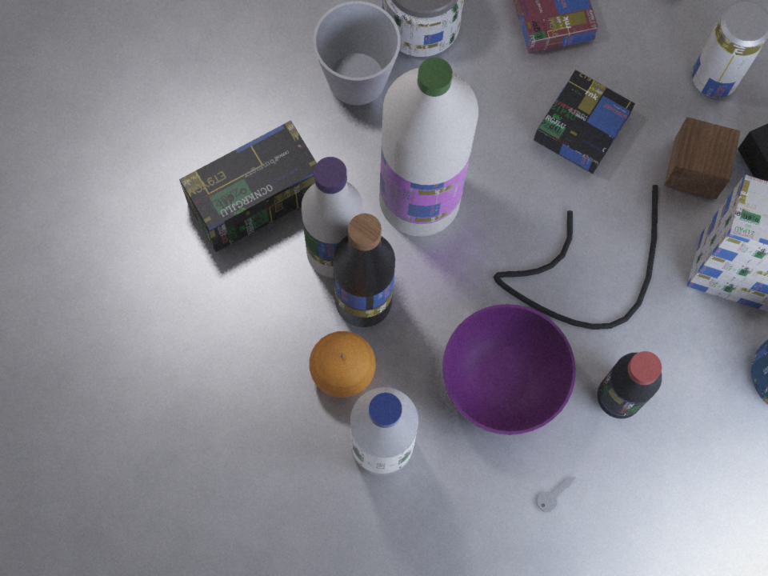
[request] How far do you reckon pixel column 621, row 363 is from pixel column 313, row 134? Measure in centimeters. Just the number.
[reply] 43
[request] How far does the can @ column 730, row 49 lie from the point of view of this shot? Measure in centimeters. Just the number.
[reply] 142
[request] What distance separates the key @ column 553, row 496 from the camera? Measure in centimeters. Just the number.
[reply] 140
